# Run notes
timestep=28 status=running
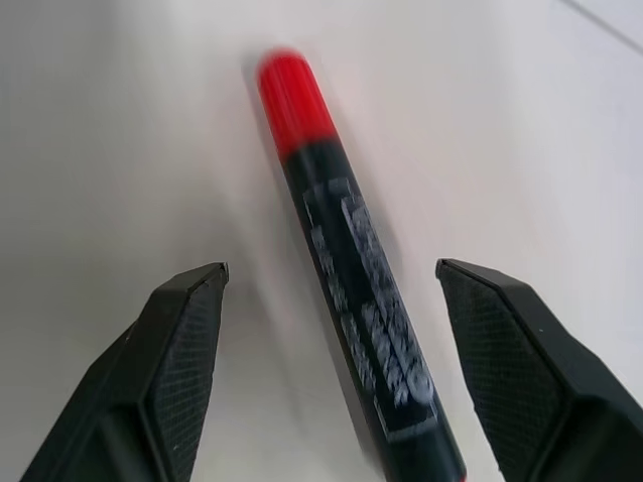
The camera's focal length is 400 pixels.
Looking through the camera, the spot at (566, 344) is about six centimetres away.
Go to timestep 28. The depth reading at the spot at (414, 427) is nine centimetres.
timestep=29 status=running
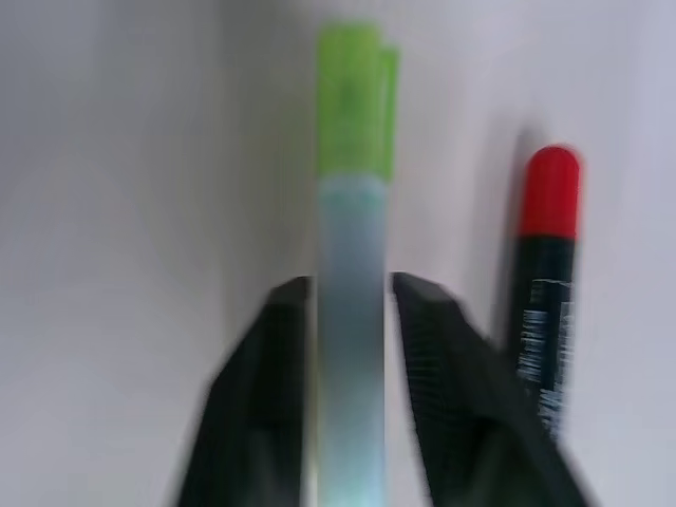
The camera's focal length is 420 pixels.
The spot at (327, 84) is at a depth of nine centimetres.
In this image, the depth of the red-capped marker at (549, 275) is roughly twelve centimetres.
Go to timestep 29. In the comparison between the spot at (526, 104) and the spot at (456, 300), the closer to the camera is the spot at (456, 300).
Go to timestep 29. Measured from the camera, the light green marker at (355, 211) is nine centimetres away.
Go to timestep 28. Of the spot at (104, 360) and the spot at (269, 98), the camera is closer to the spot at (104, 360).
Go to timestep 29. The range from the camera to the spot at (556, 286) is twelve centimetres.
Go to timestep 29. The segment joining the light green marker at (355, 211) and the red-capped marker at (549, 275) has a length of seven centimetres.
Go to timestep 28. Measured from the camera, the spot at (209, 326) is eight centimetres away.
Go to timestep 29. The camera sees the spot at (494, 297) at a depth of thirteen centimetres.
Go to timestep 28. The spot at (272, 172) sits twelve centimetres from the camera.
